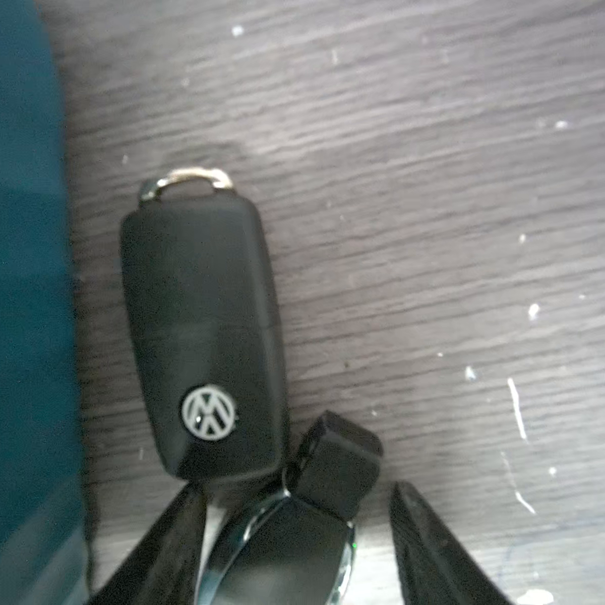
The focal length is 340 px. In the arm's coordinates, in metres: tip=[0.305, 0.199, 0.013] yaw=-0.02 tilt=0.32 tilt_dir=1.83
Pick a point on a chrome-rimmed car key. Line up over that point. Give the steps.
Chrome-rimmed car key: at (284, 555)
Going straight down, the gripper lands at: (312, 497)
Gap right in the image ≈ -0.005 m
Gap up in the image ≈ -0.003 m
Image right, in the arm's axes = (cos(yaw), sin(yaw)) = (cos(-0.02), sin(-0.02)) = (1.000, -0.020)
Image up, in the arm's axes = (-sin(yaw), cos(yaw)) = (0.020, 1.000)
Move = gap right · image right + gap up · image up = -0.005 · (1.000, -0.020) + (-0.003) · (0.020, 1.000) = (-0.005, -0.003) m
New position = tip + move = (0.305, 0.199) + (-0.005, -0.003) = (0.300, 0.196) m
Distance to move = √((-0.005)² + (-0.003)²) = 0.006 m
Lined up already (within 0.02 m)? 0.006 < 0.02, so yes
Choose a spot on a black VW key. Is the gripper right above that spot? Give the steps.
Black VW key: at (205, 341)
Going straight down, the gripper lands at: (312, 497)
Gap right in the image ≈ -0.023 m
Gap up in the image ≈ 0.046 m
Image right, in the arm's axes = (cos(yaw), sin(yaw)) = (cos(-0.02), sin(-0.02)) = (1.000, -0.020)
Image up, in the arm's axes = (-sin(yaw), cos(yaw)) = (0.020, 1.000)
Move = gap right · image right + gap up · image up = -0.023 · (1.000, -0.020) + 0.046 · (0.020, 1.000) = (-0.022, 0.046) m
New position = tip + move = (0.305, 0.199) + (-0.022, 0.046) = (0.283, 0.245) m
Distance to move = √((-0.022)² + 0.046²) = 0.051 m
Lined up (within 0.02 m)? 0.051 ≥ 0.02, so no
